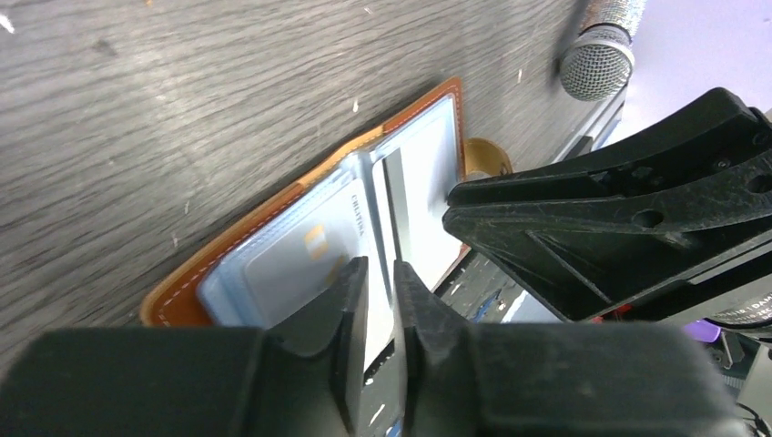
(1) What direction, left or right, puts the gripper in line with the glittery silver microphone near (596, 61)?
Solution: Right
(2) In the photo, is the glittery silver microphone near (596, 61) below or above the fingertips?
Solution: Above
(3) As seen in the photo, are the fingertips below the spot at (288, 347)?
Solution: No
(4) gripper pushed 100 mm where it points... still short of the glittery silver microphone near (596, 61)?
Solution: Yes
